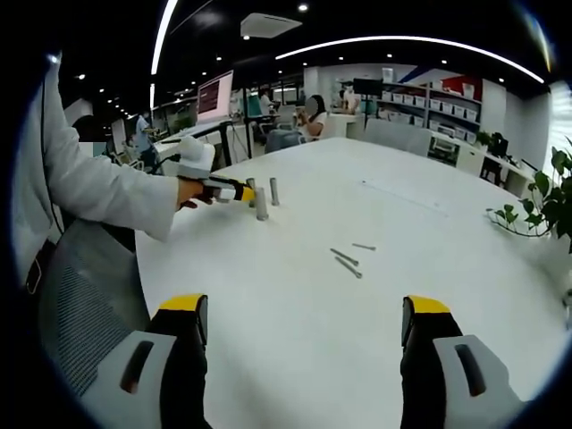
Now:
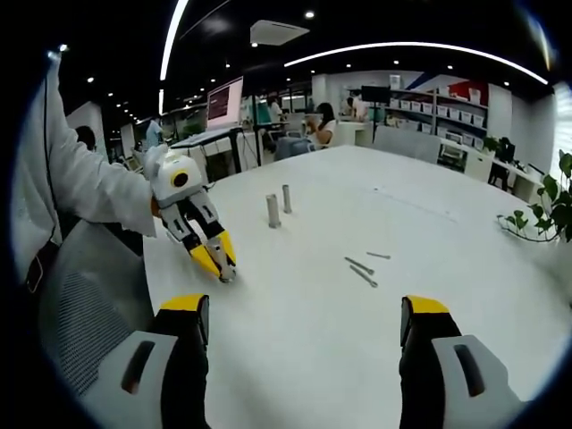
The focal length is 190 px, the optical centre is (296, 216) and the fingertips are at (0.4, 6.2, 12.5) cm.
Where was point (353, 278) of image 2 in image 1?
[339, 270]
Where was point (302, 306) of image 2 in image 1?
[289, 297]
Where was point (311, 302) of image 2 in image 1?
[297, 293]
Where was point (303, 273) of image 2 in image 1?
[290, 265]
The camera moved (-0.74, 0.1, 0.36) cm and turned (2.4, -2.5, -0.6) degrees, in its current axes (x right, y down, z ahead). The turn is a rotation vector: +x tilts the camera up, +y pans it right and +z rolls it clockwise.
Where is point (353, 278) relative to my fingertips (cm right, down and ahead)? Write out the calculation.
Match in image 1: (339, 270)
Lens distortion: small
Corrected for the turn = (339, 270) rotated by (-2.4, 2.5, 0.6) degrees = (348, 280)
Disparity in x = 348 - 353 = -5 px, too small to triangulate
Estimated depth: about 25.1 cm
Right of the camera: about 8.1 cm
Down from the camera: about 8.9 cm
From the fingertips = (right, down, depth) - fingertips = (8.1, 8.9, 25.1) - (0.4, 6.2, 12.5) = (7.7, 2.7, 12.6) cm
Would closing now pinch that exact spot? no
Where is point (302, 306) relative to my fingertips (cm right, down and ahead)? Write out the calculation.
Match in image 1: (289, 297)
Lens distortion: small
Corrected for the turn = (289, 297) rotated by (-2.4, 2.5, 0.6) degrees = (296, 306)
Disparity in x = 296 - 302 = -6 px, too small to triangulate
Estimated depth: about 21.9 cm
Right of the camera: about 0.7 cm
Down from the camera: about 11.3 cm
From the fingertips = (right, down, depth) - fingertips = (0.7, 11.3, 21.9) - (0.4, 6.2, 12.5) = (0.3, 5.1, 9.4) cm
Would closing now pinch that exact spot? no
